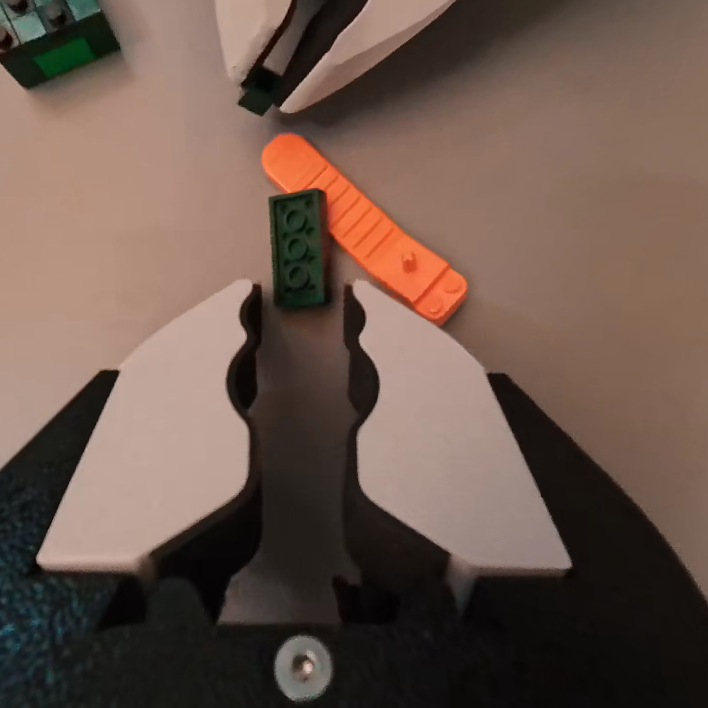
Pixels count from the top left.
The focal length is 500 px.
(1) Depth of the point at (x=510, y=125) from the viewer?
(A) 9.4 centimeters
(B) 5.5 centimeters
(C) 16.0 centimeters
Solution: (C) 16.0 centimeters
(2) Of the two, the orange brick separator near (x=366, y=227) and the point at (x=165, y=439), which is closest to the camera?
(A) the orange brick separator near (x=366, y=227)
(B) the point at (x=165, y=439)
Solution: (B) the point at (x=165, y=439)
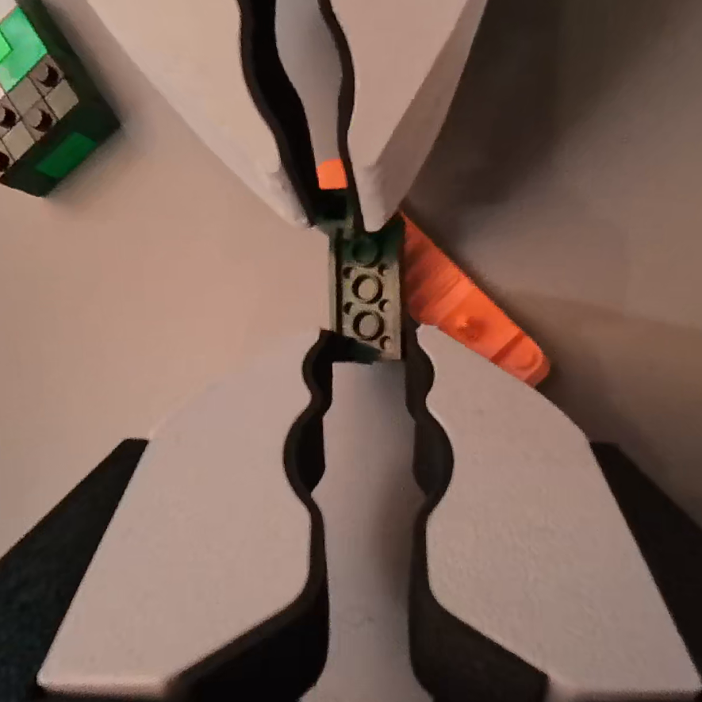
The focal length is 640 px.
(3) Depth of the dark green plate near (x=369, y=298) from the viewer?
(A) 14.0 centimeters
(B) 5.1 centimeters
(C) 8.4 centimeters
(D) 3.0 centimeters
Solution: (A) 14.0 centimeters
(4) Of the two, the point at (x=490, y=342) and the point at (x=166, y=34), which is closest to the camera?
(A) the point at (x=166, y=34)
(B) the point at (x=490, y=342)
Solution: (A) the point at (x=166, y=34)
